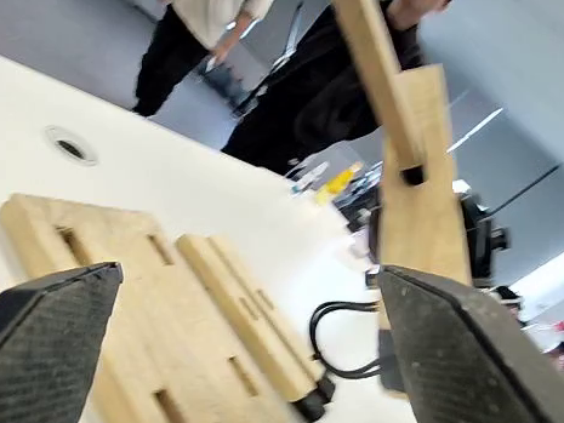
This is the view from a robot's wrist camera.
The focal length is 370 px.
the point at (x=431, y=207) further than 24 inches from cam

No

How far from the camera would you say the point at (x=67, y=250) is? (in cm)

24.9 centimeters

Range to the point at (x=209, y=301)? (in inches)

13.2 inches

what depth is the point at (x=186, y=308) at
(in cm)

30.3 centimeters

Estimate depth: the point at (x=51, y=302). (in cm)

6.4 centimeters

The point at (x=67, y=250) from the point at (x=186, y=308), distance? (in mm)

104 millimeters

